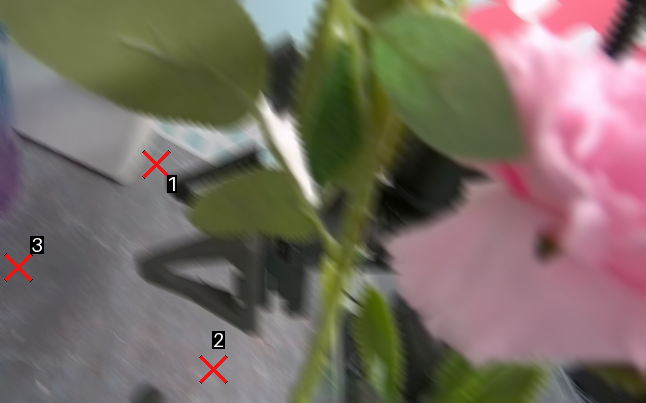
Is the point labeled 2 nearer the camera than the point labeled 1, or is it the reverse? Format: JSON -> {"estimate": "point labeled 2"}
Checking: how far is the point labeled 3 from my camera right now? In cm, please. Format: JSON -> {"estimate_cm": 30.6}
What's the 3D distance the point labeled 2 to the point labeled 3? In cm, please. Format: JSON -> {"estimate_cm": 22.1}
